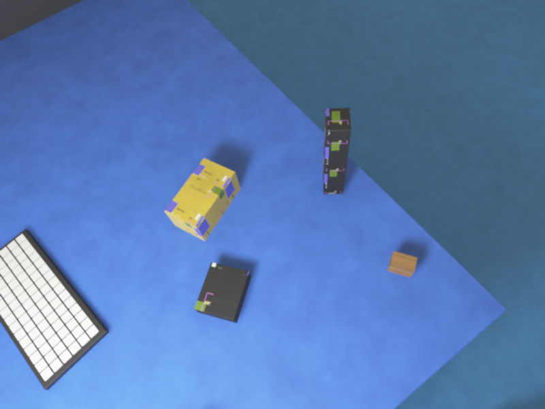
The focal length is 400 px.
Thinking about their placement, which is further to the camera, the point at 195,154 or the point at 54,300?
the point at 195,154

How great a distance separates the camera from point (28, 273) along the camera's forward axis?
76.2 centimetres

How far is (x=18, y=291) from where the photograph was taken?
747 millimetres

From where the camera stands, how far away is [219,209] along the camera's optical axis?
0.773 m

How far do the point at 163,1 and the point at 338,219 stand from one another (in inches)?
33.39

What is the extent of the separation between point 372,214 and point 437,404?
2.971 ft

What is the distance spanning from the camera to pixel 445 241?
156.4 cm

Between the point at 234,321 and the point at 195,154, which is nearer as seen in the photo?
the point at 234,321

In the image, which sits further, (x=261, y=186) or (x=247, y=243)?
(x=261, y=186)

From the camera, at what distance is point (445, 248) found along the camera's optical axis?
61.05 inches

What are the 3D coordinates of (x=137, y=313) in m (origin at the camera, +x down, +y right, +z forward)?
(0.199, -0.247, 0.723)

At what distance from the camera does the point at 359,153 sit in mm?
1794

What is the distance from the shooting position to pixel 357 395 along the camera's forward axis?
24.71 inches

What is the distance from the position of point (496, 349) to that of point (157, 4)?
1.564 metres

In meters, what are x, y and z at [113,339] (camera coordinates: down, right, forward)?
(0.240, -0.284, 0.705)

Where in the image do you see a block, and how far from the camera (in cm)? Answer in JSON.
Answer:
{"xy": [402, 264], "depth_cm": 68.1}

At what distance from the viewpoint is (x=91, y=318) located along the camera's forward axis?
712 millimetres

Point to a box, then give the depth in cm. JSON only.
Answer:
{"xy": [223, 292], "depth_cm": 69.5}

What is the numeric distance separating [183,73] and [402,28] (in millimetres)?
1601
